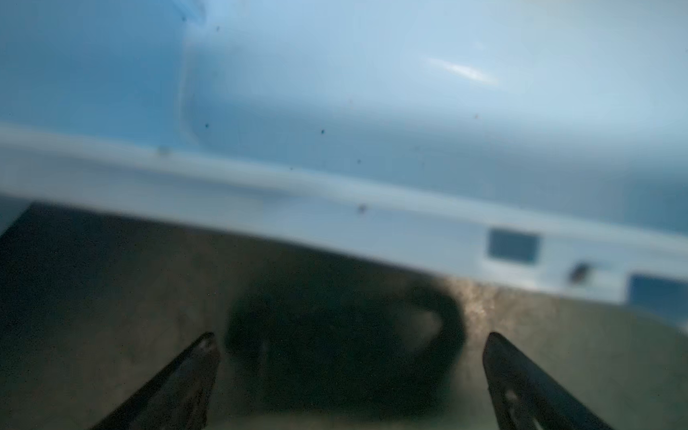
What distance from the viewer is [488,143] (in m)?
0.098

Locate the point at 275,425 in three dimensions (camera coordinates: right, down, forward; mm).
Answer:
(-25, 74, 106)

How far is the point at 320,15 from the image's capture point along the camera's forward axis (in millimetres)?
96

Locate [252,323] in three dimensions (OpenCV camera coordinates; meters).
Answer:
(-0.034, 0.038, 0.104)

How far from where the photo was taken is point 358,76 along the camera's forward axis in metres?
0.097

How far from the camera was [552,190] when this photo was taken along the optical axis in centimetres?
9.9

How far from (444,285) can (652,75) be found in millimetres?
107

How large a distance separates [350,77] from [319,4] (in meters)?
0.027

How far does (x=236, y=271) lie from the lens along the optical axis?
0.337ft

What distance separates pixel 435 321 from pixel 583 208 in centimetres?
6.8

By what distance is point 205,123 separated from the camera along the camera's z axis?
99 mm

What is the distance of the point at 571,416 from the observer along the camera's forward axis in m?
0.062

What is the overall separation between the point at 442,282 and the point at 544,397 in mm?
41

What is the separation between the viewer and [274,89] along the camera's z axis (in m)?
0.098

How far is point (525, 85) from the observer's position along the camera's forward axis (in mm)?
96

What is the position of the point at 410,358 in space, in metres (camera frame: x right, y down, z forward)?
(0.025, 0.051, 0.104)

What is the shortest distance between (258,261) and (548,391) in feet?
0.307

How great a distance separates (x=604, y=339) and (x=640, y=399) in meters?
0.026
